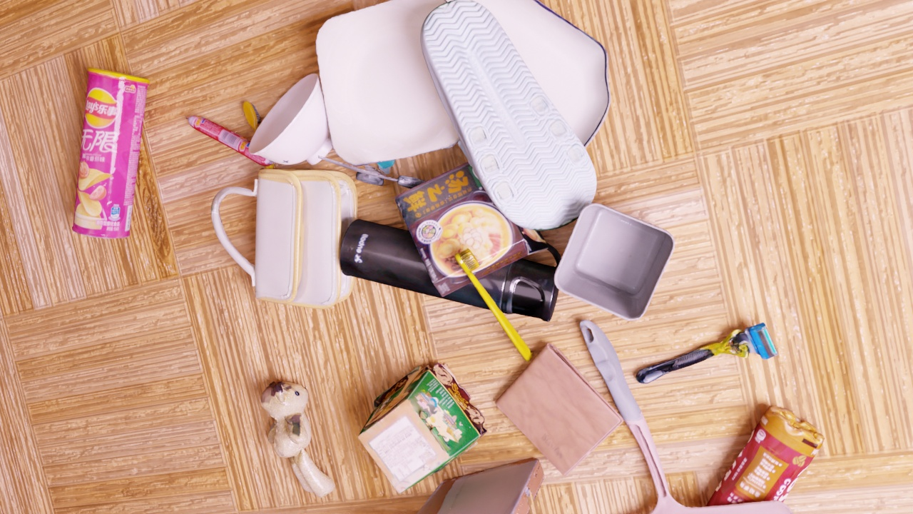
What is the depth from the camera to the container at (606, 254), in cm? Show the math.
Edge pixels: (567, 242), (658, 281)
True size across the view ≈ 9.9 cm
Apparent size = √((658 - 567)² + (281 - 242)²) = 99 px
Focal length ≈ 650 px
Distance = focal length × true size / apparent size = 650 × 9.9 / 99 = 65.0 cm
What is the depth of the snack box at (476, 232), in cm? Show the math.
Edge pixels: (439, 293), (548, 243)
True size across the view ≈ 12.7 cm
Apparent size = √((548 - 439)² + (293 - 243)²) = 120 px
Distance = focal length × true size / apparent size = 650 × 12.7 / 120 = 68.8 cm
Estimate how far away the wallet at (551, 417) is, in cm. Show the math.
Edge pixels: (523, 370), (596, 446)
True size across the view ≈ 11.7 cm
Apparent size = √((596 - 523)² + (446 - 370)²) = 105 px
Distance = focal length × true size / apparent size = 650 × 11.7 / 105 = 72.4 cm
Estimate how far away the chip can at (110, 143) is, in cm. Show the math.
Edge pixels: (118, 73), (98, 237)
True size across the view ≈ 21.4 cm
Apparent size = √((118 - 98)² + (237 - 73)²) = 165 px
Distance = focal length × true size / apparent size = 650 × 21.4 / 165 = 84.3 cm
